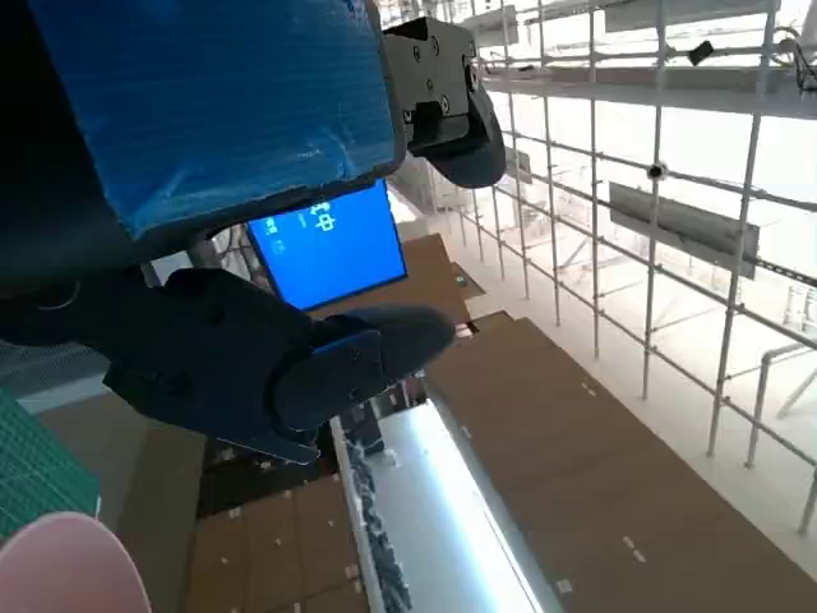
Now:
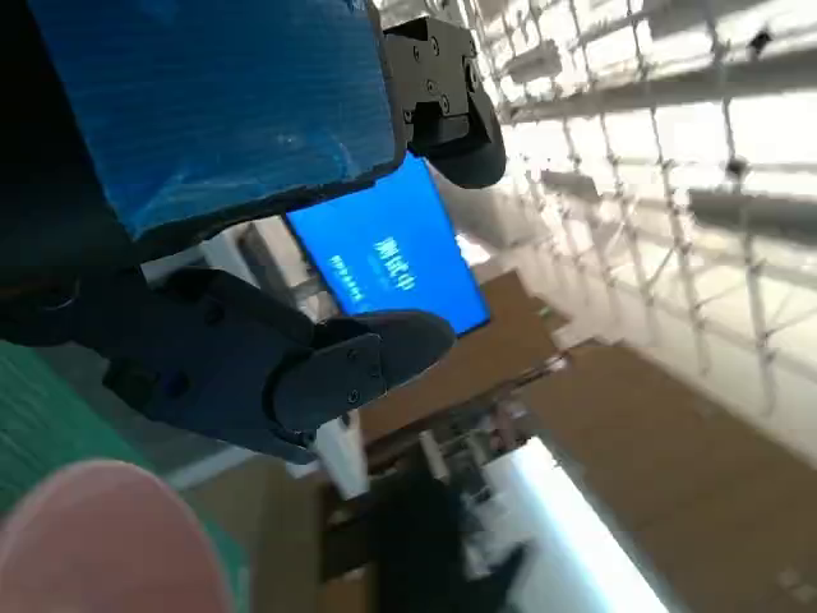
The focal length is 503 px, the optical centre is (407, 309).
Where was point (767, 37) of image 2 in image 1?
[707, 51]
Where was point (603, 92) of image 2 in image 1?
[552, 72]
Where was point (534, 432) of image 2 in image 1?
[429, 393]
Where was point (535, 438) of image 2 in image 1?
[429, 399]
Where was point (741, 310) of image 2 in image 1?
[637, 305]
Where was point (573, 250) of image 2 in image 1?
[497, 225]
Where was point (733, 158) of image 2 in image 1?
[655, 162]
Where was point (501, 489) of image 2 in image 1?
[392, 444]
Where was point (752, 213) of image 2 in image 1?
[661, 218]
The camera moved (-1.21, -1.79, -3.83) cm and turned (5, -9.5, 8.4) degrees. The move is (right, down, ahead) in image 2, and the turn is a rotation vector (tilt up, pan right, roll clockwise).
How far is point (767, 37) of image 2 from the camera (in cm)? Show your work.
Match in image 1: (707, 51)
Lens distortion: small
With the camera's turn undone = (707, 51) rotated by (-5, 9.5, -8.4) degrees = (772, 29)
Disparity in y = 29 − 37 = -8 px, too small to triangulate
Estimated depth ≈ 229.4 cm
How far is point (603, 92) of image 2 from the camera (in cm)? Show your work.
Match in image 1: (552, 72)
Lens distortion: small
With the camera's turn undone = (552, 72) rotated by (-5, 9.5, -8.4) degrees = (605, 87)
Disparity in y = 87 − 92 = -5 px, too small to triangulate
Estimated depth ≈ 354.5 cm
